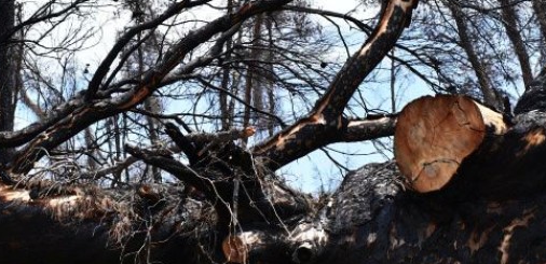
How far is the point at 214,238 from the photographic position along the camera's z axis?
427 centimetres

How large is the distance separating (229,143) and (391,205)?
831mm

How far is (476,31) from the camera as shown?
822 centimetres

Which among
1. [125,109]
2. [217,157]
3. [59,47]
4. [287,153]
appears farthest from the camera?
[59,47]

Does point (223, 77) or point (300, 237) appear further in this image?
point (223, 77)

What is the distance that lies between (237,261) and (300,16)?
5778 millimetres

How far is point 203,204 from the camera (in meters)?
4.43

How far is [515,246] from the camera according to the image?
4.06m

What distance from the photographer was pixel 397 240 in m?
4.08

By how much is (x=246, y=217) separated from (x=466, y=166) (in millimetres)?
1038

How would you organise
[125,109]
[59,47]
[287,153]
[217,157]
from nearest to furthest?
[217,157]
[287,153]
[125,109]
[59,47]

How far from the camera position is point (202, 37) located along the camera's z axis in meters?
7.08

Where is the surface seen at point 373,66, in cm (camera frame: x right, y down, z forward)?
(61, -40, 546)

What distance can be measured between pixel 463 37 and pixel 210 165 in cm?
471

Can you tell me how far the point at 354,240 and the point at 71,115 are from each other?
3.37 metres

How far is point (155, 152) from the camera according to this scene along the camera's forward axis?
152 inches

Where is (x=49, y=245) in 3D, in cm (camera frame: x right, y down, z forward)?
(-112, 57, 424)

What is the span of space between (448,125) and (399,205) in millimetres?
441

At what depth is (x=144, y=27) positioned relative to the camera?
7208 mm

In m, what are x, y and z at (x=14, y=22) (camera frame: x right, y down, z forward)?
(-2.67, -1.14, 8.83)

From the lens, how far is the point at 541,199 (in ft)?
13.5

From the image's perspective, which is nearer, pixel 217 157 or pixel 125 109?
pixel 217 157

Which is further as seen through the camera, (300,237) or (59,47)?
(59,47)
